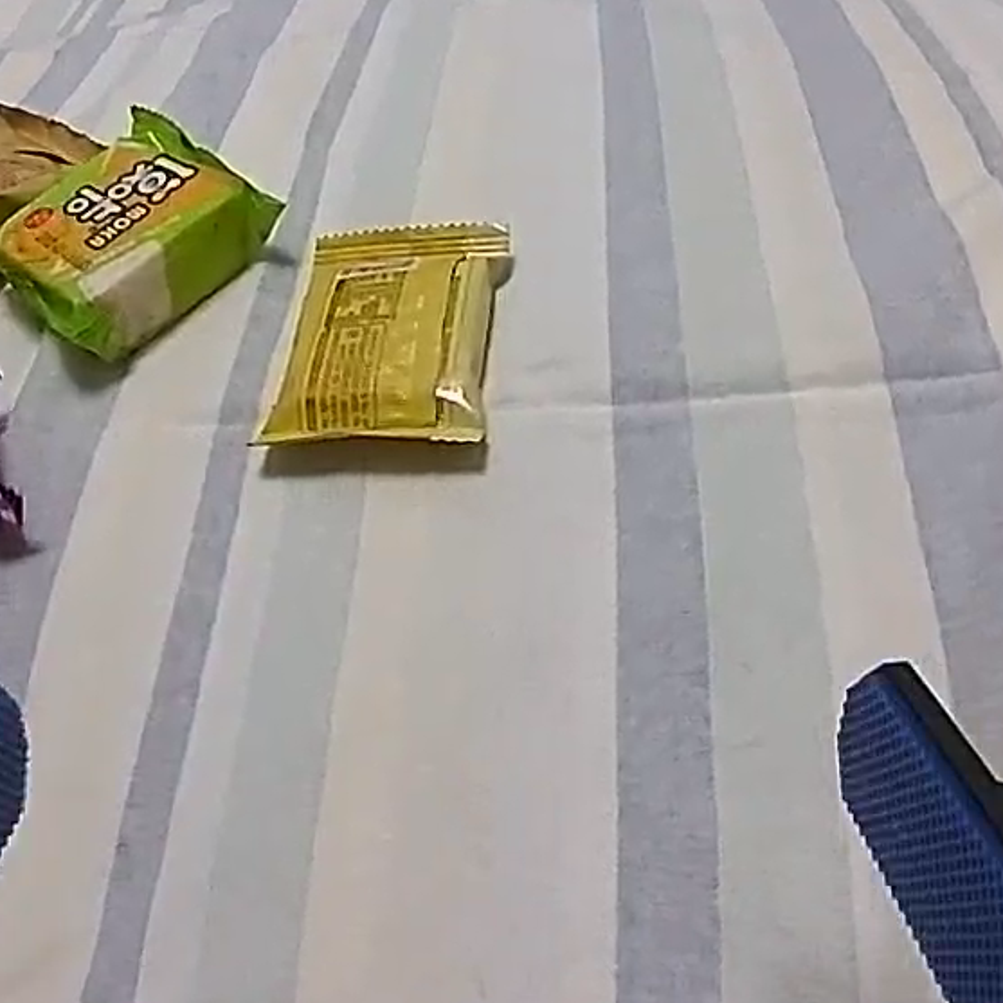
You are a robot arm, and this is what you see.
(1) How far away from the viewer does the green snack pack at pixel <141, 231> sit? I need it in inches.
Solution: Approx. 11.7 inches.
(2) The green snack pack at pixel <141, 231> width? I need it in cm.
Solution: Approx. 6.8 centimeters.
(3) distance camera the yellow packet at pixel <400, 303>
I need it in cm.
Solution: Approx. 27.1 centimeters.
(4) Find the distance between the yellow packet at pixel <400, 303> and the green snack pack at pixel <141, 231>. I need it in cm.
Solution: Approx. 8.0 centimeters.
